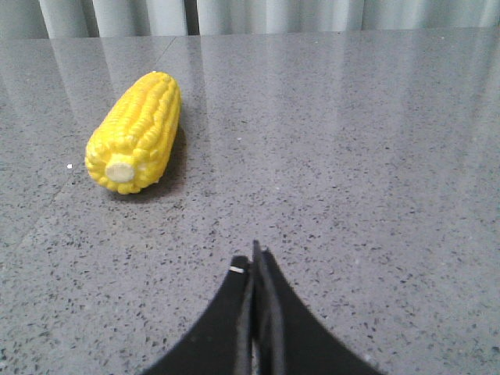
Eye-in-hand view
Prompt: how much distance between gripper fingers and the corn at (137, 131)
Give it in mm. A rough figure will do. Answer in a sentence.
Response: Measured at the fingertips, my distance to the corn at (137, 131) is 149 millimetres.

